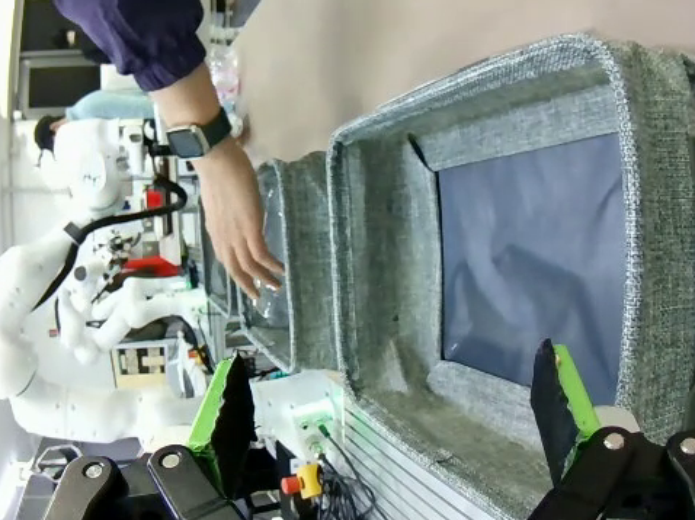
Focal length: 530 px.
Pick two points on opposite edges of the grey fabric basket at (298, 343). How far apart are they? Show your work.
Real span ≈ 21.7 cm
Edges: (277, 162), (289, 372)
Span in the image = √((289 − 277)² + (372 − 162)²) = 210 px
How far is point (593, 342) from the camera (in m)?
0.26
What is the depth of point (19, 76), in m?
5.39
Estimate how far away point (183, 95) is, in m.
0.47
